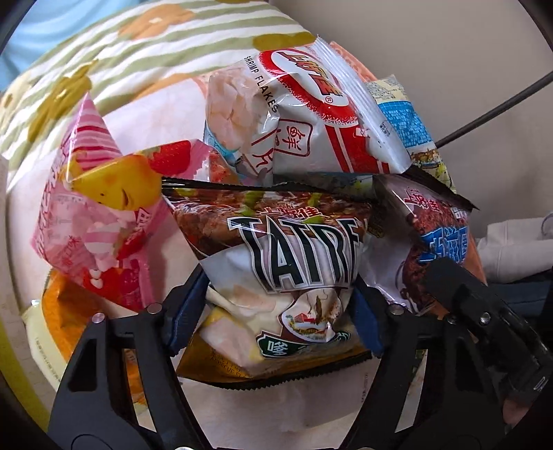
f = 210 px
[INFO] the brown barbecue chip bag @ (287, 263) / the point at (282, 316) distance: 21 mm.
[INFO] straight-line distance the point at (285, 167) to the pink strawberry bag @ (100, 225): 88 mm.
[INFO] the brown barbecue chip bag @ (287, 263) observed depth: 77 mm.
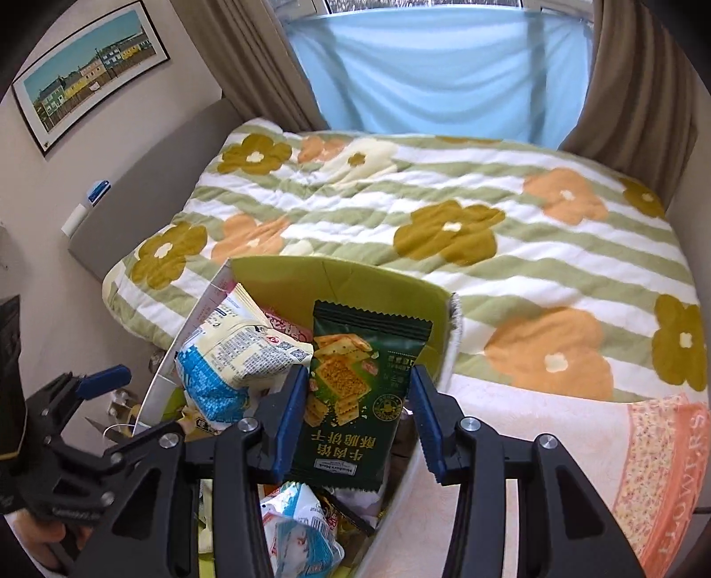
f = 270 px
[INFO] the point at (189, 202) / the dark green cracker pack @ (356, 391) distance: 1093 mm.
[INFO] straight-line distance the point at (264, 207) to the point at (271, 452): 910 mm.
[INFO] the point at (264, 207) observed depth: 850 mm.
